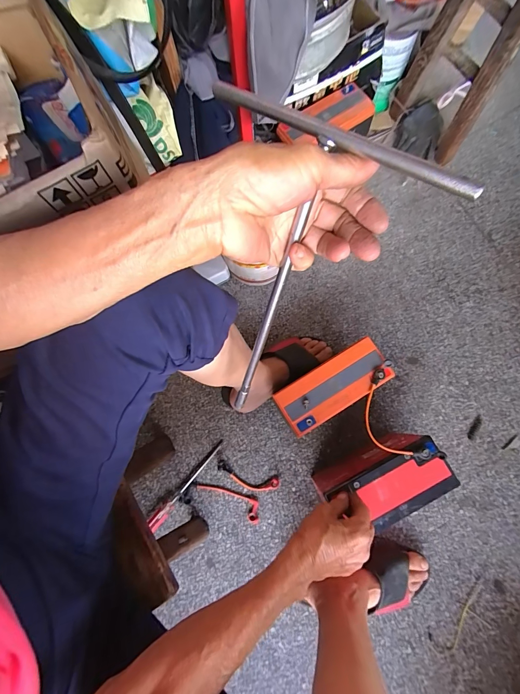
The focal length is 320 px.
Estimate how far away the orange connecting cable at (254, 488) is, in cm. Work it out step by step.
Opposite edges: (217, 468), (279, 486)
True size ≈ 12.1 cm
Size in pixels = √((279 - 217)² + (486 - 468)²) = 65 px
Distance = focal length × true size / size in pixels = 320 × 12.1 / 65 = 59.6 cm
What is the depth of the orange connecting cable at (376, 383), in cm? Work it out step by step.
Opposite edges: (385, 361), (444, 459)
True size ≈ 16.7 cm
Size in pixels = √((444 - 385)² + (459 - 361)²) = 114 px
Distance = focal length × true size / size in pixels = 320 × 16.7 / 114 = 46.9 cm
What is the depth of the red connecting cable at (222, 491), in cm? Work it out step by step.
Opposite edges: (187, 489), (258, 510)
True size ≈ 13.8 cm
Size in pixels = √((258 - 187)² + (510 - 489)²) = 74 px
Distance = focal length × true size / size in pixels = 320 × 13.8 / 74 = 59.7 cm
